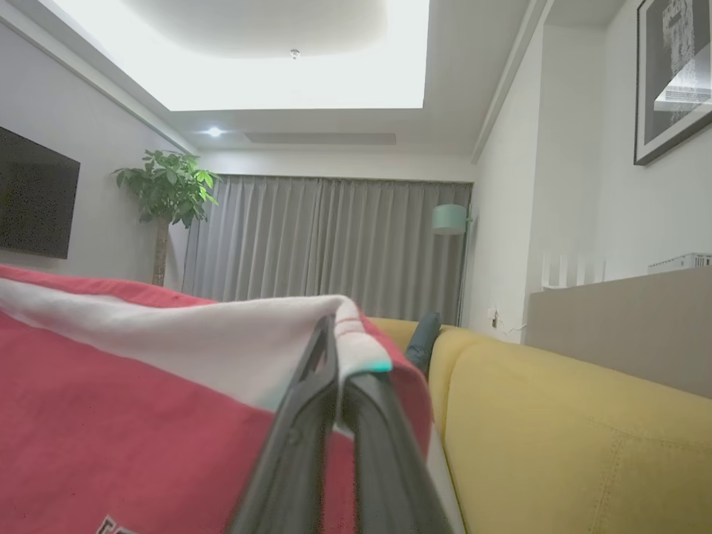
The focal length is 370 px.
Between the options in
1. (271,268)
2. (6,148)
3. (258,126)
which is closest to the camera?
(6,148)

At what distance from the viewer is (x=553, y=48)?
5.966ft

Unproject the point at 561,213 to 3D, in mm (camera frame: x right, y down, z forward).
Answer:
(923, -239, 1701)

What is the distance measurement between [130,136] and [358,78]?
2.04 meters

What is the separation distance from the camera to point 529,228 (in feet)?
5.68

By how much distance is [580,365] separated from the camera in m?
0.73

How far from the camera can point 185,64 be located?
278.8 centimetres

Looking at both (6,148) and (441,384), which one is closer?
(441,384)

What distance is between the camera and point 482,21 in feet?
7.09

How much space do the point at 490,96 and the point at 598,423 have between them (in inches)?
114.53

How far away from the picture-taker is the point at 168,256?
3.64 meters

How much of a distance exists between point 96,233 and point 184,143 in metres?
1.52

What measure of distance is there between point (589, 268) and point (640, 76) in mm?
731

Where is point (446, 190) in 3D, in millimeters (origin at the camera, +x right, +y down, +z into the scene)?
(920, -781, 3877)

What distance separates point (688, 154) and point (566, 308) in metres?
0.57

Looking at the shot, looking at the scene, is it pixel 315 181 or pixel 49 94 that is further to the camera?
pixel 315 181

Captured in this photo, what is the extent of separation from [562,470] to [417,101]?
9.925 ft

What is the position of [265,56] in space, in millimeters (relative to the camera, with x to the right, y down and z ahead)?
(-639, -1482, 2653)

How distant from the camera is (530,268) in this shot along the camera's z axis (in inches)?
66.48

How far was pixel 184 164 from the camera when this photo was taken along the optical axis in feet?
10.89

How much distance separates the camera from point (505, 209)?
224.1 centimetres

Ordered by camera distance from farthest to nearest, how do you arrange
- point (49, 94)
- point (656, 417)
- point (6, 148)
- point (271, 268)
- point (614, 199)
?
point (271, 268) → point (49, 94) → point (6, 148) → point (614, 199) → point (656, 417)
